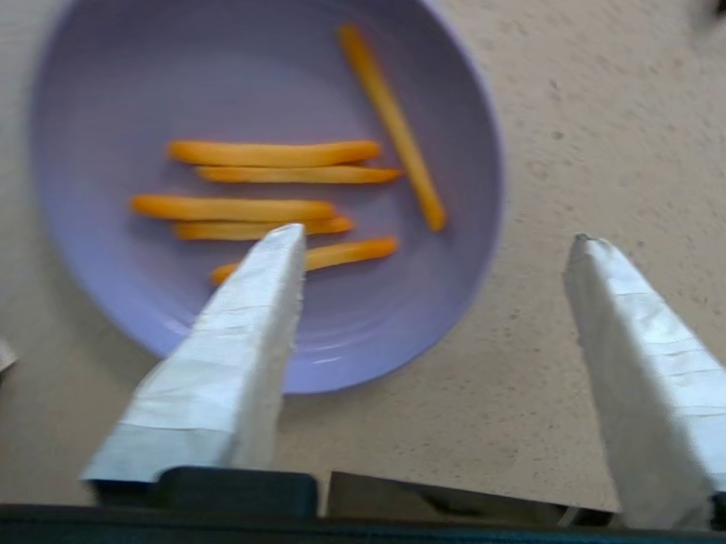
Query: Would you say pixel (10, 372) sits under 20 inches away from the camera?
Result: yes
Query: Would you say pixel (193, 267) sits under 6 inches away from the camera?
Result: no
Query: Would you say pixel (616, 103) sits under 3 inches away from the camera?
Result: no
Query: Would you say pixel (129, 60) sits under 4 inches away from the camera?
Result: no
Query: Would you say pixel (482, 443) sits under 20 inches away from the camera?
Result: yes
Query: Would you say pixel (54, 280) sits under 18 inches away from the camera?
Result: yes
